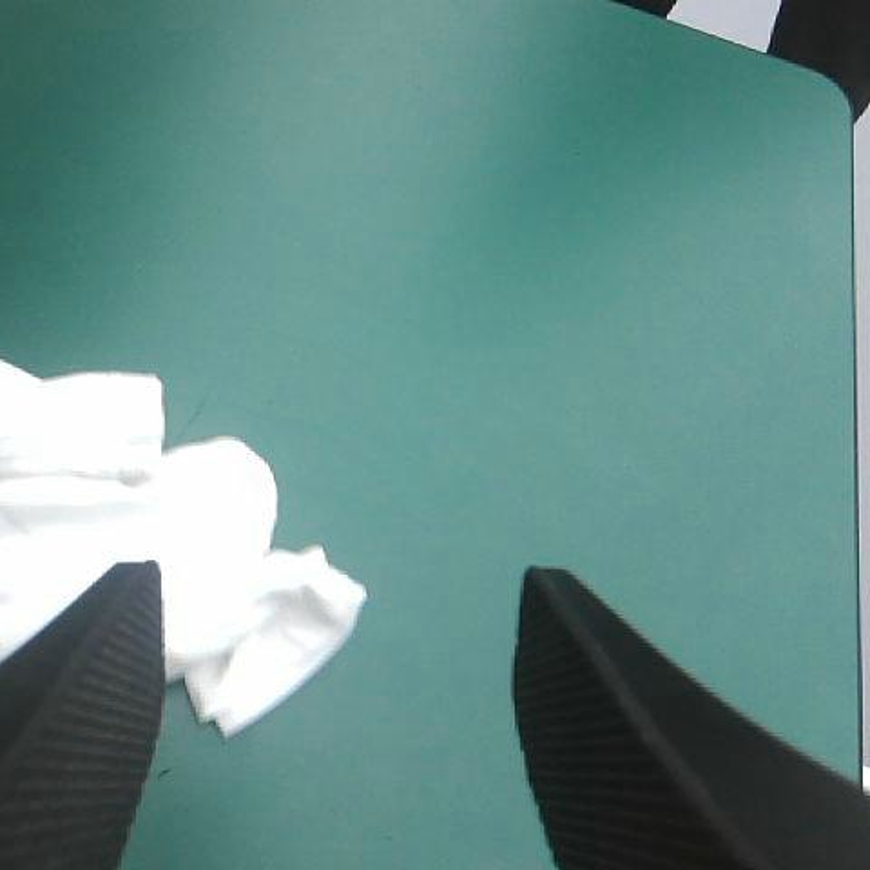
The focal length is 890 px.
**Question:** What's the remaining forward stroke to the cloth at 243,617?
1: 71.5 cm
2: 23.9 cm
3: 41.4 cm
**Answer:** 2

**Question:** Should the end effector go left or right so it's aligned with the cloth at 243,617?
1: right
2: left
**Answer:** 2

